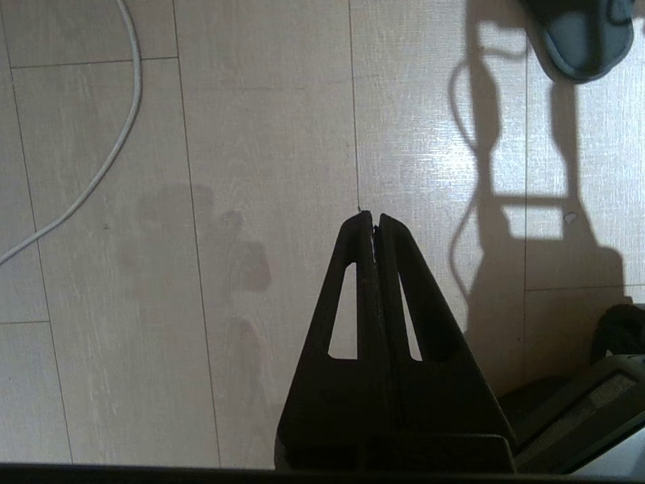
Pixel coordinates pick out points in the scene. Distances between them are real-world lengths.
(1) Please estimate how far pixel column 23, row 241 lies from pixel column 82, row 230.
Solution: Just about 3.0 inches.
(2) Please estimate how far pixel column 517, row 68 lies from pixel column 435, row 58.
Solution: Just about 3.7 inches.
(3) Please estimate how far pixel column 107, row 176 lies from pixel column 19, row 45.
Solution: Just about 6.8 inches.
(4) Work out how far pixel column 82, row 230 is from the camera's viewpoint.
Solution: The camera is 21.1 inches from pixel column 82, row 230.
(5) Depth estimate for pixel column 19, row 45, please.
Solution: Looks like 19.9 inches.
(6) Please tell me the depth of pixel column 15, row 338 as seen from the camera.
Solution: Roughly 22.3 inches.
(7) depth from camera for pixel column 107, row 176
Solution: 20.6 inches.
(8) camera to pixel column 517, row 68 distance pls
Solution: It's roughly 19.1 inches from the lens.
